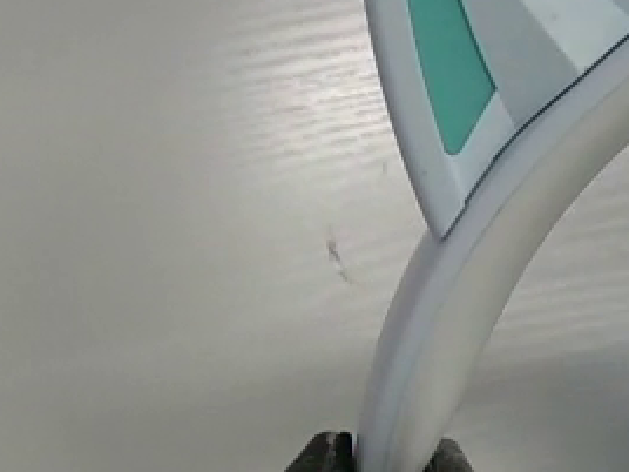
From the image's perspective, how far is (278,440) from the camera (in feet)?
0.813

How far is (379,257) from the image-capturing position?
257 millimetres

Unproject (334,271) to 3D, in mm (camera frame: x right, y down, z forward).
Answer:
(6, 10, 256)

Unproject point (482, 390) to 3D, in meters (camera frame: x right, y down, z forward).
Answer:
(0.047, 0.044, 0.253)

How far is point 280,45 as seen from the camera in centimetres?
26.5

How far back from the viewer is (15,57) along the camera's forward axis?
0.260 metres

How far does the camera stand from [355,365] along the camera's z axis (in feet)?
0.827

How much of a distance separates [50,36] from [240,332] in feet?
0.305

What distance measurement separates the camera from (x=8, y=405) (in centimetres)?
24.5

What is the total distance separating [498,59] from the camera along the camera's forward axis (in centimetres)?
11.1

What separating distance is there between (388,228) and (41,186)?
0.305 feet

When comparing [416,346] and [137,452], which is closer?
[416,346]

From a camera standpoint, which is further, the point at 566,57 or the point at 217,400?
the point at 217,400

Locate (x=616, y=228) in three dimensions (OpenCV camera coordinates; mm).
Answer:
(88, -2, 263)

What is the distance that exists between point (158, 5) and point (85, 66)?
0.085ft

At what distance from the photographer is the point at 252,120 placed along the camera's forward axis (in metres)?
0.261

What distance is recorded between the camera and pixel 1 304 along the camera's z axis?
249mm

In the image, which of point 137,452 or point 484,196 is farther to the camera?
point 137,452

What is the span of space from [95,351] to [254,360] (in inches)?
1.64

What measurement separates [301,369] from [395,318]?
0.135 m

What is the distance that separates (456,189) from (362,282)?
145 millimetres
